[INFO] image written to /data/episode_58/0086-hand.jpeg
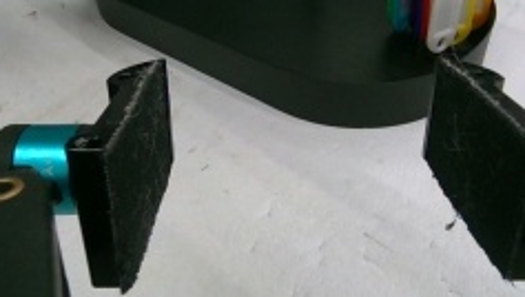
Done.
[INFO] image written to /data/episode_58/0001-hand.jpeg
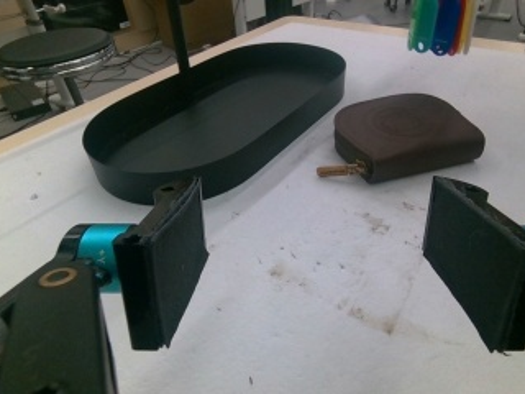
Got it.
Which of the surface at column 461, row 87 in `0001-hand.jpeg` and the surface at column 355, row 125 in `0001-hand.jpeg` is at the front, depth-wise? The surface at column 355, row 125 in `0001-hand.jpeg`.
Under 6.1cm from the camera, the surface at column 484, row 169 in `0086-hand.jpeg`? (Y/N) N.
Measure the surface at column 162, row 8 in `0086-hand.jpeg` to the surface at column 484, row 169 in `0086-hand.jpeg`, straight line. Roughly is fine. 31cm.
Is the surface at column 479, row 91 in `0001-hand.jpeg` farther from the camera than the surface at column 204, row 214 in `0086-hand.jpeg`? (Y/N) Y.
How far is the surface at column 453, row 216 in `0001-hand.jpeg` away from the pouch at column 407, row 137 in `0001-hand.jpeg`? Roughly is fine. 19cm.
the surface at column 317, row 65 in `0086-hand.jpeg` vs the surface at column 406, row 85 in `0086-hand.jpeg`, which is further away The surface at column 317, row 65 in `0086-hand.jpeg`.
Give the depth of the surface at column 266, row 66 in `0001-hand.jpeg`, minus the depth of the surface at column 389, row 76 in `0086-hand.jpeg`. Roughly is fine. 18cm.
